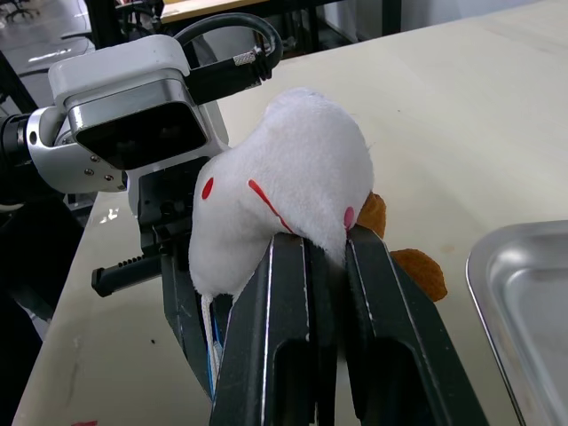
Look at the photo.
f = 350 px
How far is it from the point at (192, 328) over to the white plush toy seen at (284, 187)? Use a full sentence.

Measured in 3D, the distance from the point at (192, 328) to the white plush toy seen at (284, 187) is 7.5 cm.

